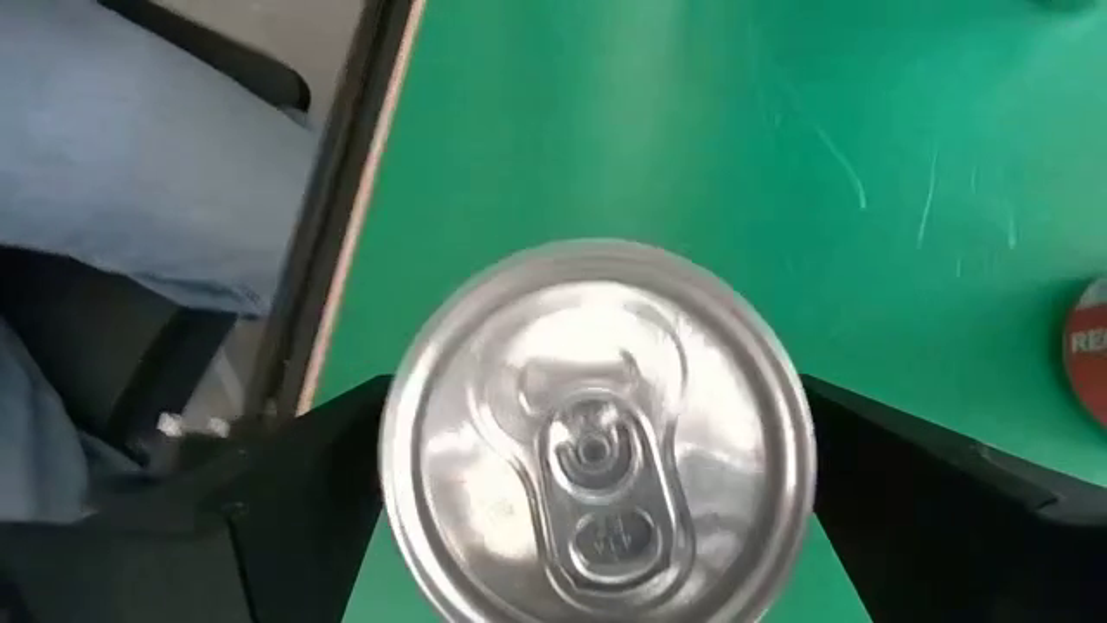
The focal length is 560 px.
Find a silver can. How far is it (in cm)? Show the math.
Pixel: (597, 440)
Edge pixels: (383, 431), (812, 431)
Size in the image = 812 − 383 = 429 px
True size ≈ 5.6 cm
Distance = focal length × true size ÷ size in the image = 560 × 5.6 ÷ 429 = 7.3 cm
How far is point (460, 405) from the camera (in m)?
0.075
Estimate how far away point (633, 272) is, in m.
0.075
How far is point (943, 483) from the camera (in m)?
0.069
